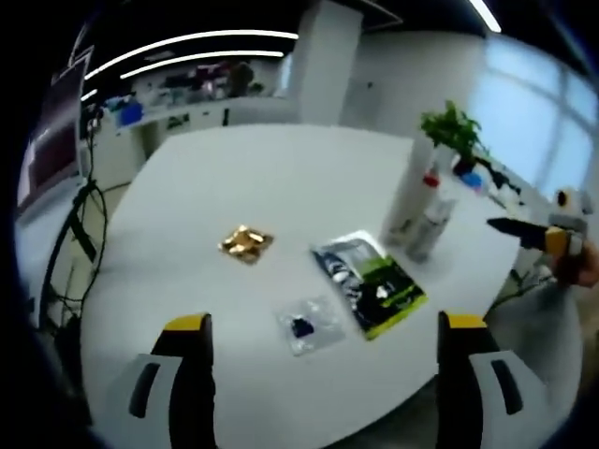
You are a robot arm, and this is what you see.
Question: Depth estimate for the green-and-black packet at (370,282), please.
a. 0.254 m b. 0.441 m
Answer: a

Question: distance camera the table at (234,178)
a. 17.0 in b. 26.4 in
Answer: a

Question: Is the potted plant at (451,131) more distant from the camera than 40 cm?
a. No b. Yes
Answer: b

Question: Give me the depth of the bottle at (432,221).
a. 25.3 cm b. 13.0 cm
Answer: a

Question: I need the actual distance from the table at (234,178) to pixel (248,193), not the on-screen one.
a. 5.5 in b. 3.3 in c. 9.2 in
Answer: b

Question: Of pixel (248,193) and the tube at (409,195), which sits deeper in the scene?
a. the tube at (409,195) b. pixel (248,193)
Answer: b

